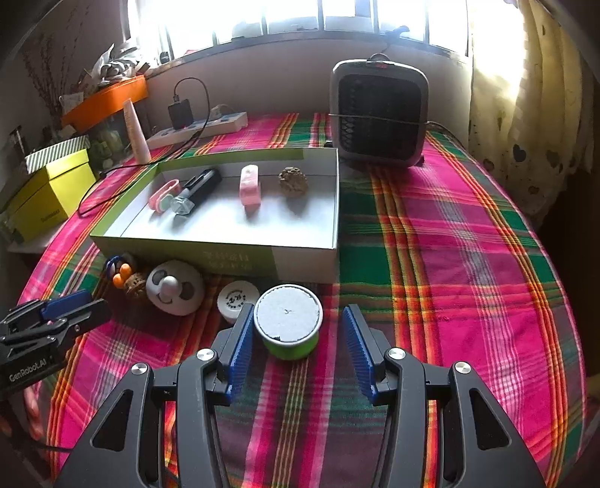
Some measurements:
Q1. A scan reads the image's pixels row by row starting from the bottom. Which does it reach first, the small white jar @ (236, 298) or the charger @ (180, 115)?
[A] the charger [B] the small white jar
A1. B

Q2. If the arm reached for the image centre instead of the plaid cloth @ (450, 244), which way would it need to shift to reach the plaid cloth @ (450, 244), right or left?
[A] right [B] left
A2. A

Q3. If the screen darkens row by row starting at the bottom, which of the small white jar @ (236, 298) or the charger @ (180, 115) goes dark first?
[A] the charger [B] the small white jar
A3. B

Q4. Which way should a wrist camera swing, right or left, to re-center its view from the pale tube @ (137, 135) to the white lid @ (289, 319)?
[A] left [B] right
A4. B

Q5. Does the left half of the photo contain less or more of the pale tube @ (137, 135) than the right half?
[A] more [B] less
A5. A

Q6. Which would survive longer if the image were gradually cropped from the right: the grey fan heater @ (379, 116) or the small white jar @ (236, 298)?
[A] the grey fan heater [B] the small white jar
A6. B

